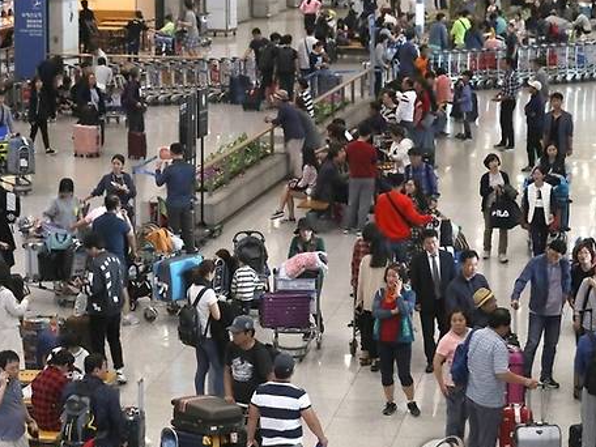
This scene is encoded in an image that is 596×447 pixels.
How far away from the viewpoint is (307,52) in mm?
36512

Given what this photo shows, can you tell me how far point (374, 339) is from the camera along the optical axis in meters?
18.1

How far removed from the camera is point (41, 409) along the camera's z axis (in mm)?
14683

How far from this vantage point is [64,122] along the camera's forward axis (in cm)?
3363

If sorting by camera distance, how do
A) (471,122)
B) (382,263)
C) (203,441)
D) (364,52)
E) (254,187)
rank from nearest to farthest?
(203,441), (382,263), (254,187), (471,122), (364,52)

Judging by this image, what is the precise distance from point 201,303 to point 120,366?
6.76ft

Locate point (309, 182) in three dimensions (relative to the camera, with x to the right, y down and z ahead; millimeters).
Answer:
(149, -552, 25174)

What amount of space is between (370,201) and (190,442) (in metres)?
10.4

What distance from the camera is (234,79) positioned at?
35697mm

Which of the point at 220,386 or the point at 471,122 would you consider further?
the point at 471,122

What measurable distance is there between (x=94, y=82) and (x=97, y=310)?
46.9 ft

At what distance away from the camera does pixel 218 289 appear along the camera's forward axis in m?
18.7

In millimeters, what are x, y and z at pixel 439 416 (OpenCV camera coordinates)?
(1265, 1719, 16728)

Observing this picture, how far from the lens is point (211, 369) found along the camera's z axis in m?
16.3

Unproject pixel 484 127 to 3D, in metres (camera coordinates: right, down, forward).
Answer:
(3.32, -1.71, 33.47)

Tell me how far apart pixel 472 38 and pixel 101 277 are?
76.6ft

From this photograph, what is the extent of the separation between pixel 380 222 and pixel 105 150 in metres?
11.1

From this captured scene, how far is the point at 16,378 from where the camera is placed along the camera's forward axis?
13.9 metres

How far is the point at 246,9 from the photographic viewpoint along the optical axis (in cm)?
5146

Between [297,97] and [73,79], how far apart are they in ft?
24.2

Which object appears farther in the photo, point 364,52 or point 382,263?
point 364,52

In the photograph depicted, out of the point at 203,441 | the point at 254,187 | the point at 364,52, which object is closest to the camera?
the point at 203,441

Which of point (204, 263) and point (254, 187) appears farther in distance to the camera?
point (254, 187)
